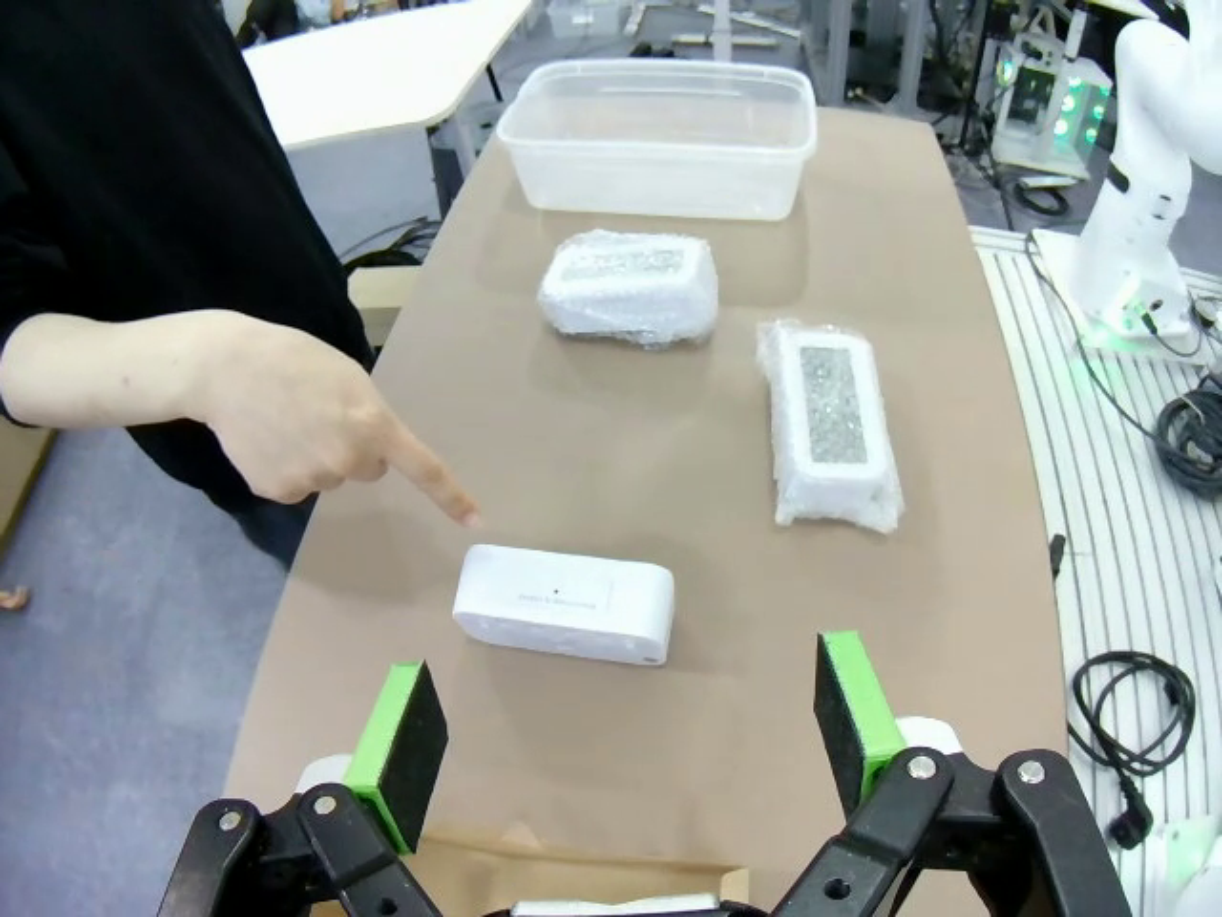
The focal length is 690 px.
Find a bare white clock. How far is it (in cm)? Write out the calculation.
Location: (564, 604)
Edges: (456, 591), (672, 618)
Size in pixels = √((672 - 456)² + (618 - 591)²) = 218 px
Physical size ≈ 13.4 cm
Distance from the camera = focal length × physical size / size in pixels = 690 × 13.4 / 218 = 42.4 cm
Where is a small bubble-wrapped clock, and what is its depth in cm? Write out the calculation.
Location: (629, 287)
Edges: (541, 283), (717, 293)
Size in pixels = √((717 - 541)² + (293 - 283)²) = 176 px
Physical size ≈ 15.2 cm
Distance from the camera = focal length × physical size / size in pixels = 690 × 15.2 / 176 = 59.6 cm
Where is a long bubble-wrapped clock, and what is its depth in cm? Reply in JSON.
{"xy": [825, 419], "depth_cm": 48.9}
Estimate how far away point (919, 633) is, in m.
0.451
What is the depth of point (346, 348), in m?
0.722
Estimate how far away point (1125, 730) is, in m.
0.498
